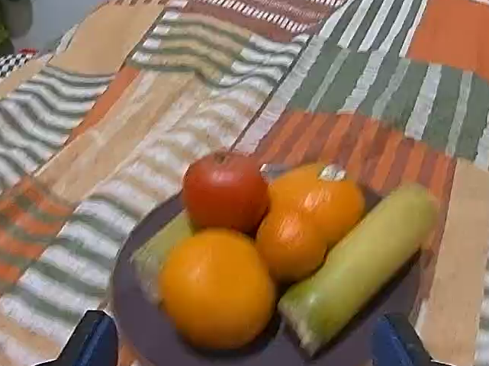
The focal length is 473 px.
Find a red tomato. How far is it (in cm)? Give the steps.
Location: (224, 190)
Opposite edges: (182, 188), (269, 196)
Apparent size = sqrt((269 - 182)^2 + (196 - 188)^2) = 87 px
True size ≈ 4.9 cm
Distance = focal length * true size / apparent size = 473 * 4.9 / 87 = 26.6 cm
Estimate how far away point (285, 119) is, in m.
0.427
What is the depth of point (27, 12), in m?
1.517
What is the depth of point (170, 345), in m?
0.259
